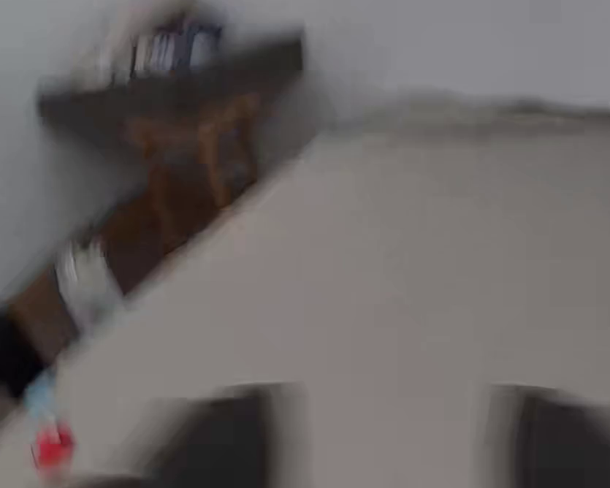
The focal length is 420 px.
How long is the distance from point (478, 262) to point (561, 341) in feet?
0.626

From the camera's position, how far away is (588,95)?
1.019 m

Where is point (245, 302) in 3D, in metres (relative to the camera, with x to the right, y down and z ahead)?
(-0.093, 0.091, 0.641)

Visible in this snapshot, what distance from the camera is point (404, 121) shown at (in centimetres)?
114.8

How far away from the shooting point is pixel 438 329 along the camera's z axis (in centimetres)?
51.6

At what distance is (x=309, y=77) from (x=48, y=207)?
125.3 centimetres

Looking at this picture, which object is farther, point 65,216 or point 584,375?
point 65,216

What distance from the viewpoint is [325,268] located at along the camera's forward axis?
0.670 metres

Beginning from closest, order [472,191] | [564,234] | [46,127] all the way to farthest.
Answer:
[564,234], [472,191], [46,127]

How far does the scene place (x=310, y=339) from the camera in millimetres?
554

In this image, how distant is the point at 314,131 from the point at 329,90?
0.630ft

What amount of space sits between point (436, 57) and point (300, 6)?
0.531 m

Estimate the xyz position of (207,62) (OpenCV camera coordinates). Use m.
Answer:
(-0.294, -0.502, 1.097)

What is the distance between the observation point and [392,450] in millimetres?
399

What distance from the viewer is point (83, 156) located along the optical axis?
5.620 ft

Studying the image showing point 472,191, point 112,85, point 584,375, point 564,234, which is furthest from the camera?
point 112,85

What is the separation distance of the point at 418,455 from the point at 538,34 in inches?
47.34

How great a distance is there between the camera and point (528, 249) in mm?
598

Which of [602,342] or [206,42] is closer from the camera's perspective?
[602,342]

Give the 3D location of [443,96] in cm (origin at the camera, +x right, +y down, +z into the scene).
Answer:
(45.3, -49.8, 128.1)

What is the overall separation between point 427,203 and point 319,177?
0.273m

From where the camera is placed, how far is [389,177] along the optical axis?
0.877 meters
